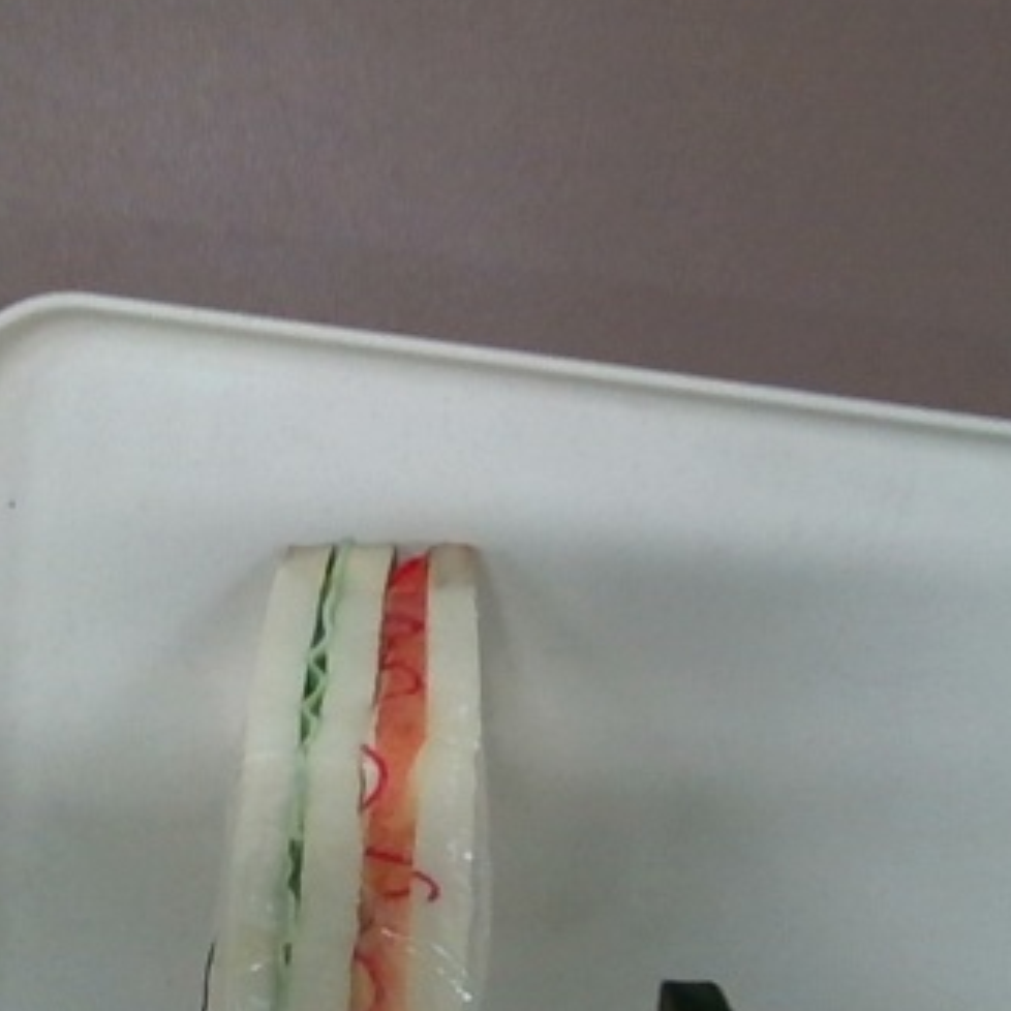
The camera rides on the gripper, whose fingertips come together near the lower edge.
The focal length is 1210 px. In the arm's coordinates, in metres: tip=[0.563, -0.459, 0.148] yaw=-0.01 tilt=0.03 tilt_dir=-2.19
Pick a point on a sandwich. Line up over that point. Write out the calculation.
Sandwich: pixel (342, 891)
Spot straight below the gripper: (346, 792)
Error right in the image ≈ -0.001 m
Error up in the image ≈ -0.017 m
Image right, in the arm's axes = (cos(yaw), sin(yaw)) = (cos(-0.01), sin(-0.01)) = (1.000, -0.010)
Image up, in the arm's axes = (-sin(yaw), cos(yaw)) = (0.010, 1.000)
Move = error right × image right + error up × image up = -0.001 × (1.000, -0.010) + (-0.017) × (0.010, 1.000) = (-0.001, -0.017) m
New position = tip + move = (0.563, -0.459) + (-0.001, -0.017) = (0.562, -0.476) m
Distance to move = √((-0.001)² + (-0.017)²) = 0.017 m
Lined up before moving (within 0.02 m)? 0.017 < 0.02, so yes
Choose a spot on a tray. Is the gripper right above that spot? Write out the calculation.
Tray: pixel (888, 752)
Spot straight below the gripper: (346, 792)
Error right in the image ≈ 0.135 m
Error up in the image ≈ -0.014 m (measured parallel to the ground, though from here the point appears above the landing spot)
Image right, in the arm's axes = (cos(yaw), sin(yaw)) = (cos(-0.01), sin(-0.01)) = (1.000, -0.010)
Image up, in the arm's axes = (-sin(yaw), cos(yaw)) = (0.010, 1.000)
Move = error right × image right + error up × image up = 0.135 × (1.000, -0.010) + (-0.014) × (0.010, 1.000) = (0.135, -0.015) m
New position = tip + move = (0.563, -0.459) + (0.135, -0.015) = (0.698, -0.474) m
Distance to move = √(0.135² + (-0.015)²) = 0.136 m
Lined up (within 0.02 m)? 0.136 ≥ 0.02, so no
